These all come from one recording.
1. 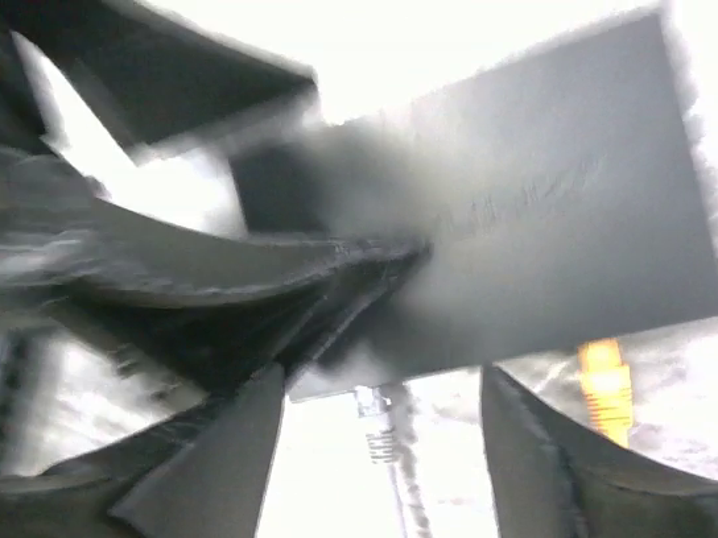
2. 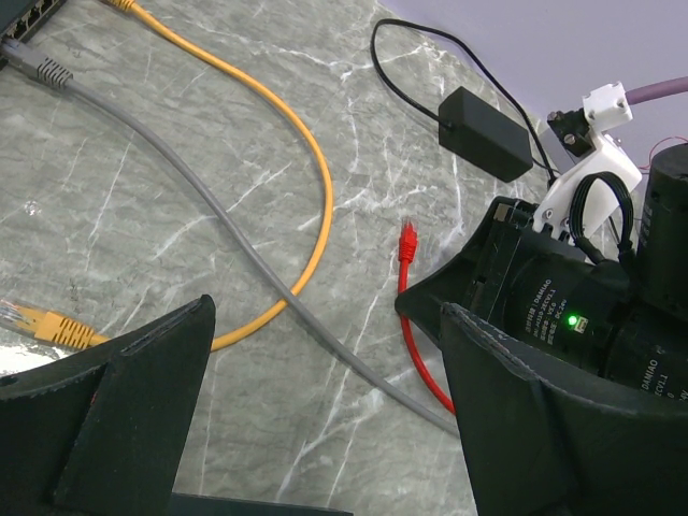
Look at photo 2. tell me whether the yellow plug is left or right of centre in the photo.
left
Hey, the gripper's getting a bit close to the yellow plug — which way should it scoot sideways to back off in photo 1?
left
